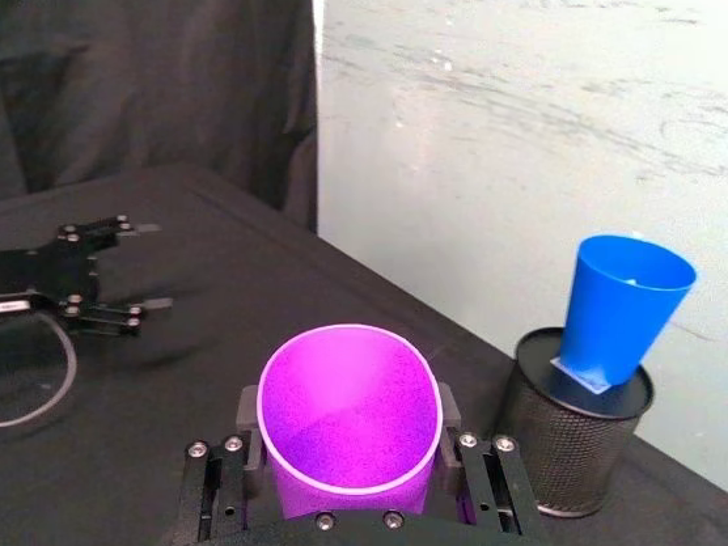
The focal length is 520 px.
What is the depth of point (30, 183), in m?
0.776
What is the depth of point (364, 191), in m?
1.003
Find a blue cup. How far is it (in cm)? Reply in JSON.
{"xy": [617, 309], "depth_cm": 29.5}
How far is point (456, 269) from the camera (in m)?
0.868
